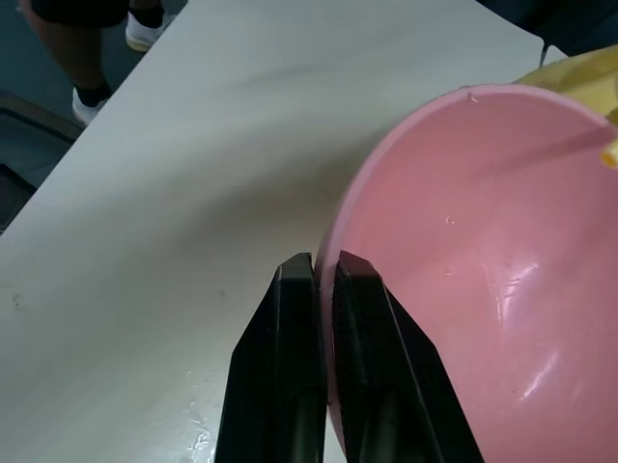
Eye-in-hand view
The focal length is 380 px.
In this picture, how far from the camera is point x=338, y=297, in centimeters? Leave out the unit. 8.0
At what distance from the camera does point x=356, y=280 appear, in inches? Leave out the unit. 3.0
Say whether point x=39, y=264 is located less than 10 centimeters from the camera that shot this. no
